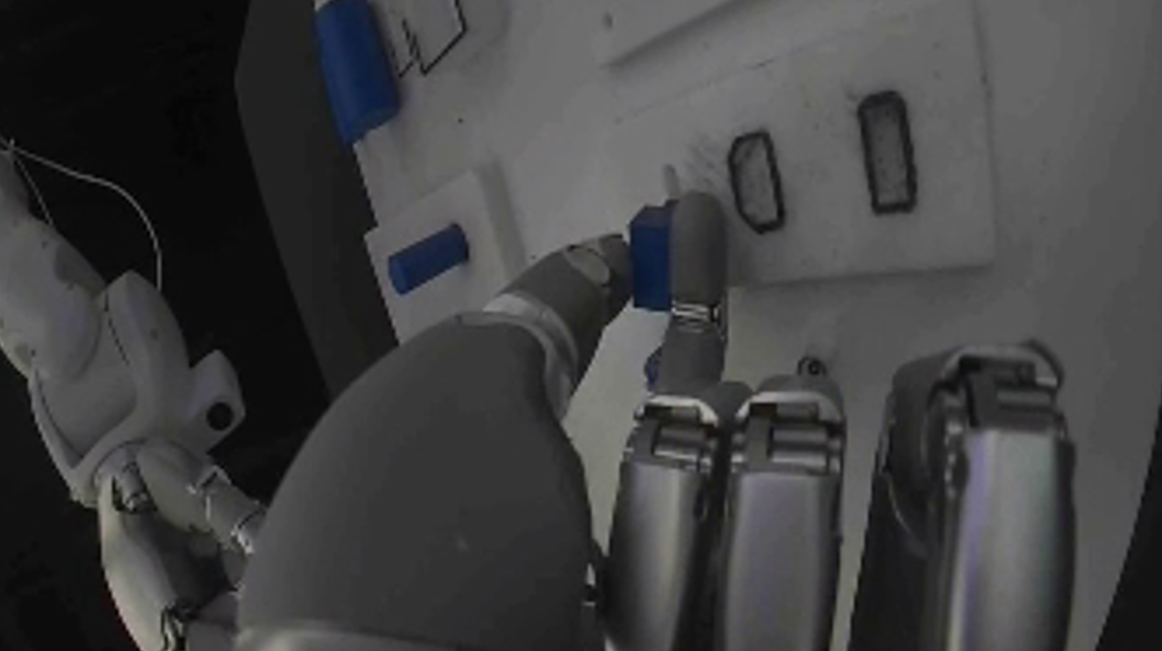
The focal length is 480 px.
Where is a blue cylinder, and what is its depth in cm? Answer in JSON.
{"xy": [358, 78], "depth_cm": 22.3}
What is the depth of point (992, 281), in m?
0.098
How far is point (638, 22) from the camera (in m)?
0.133
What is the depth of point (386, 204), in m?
0.295
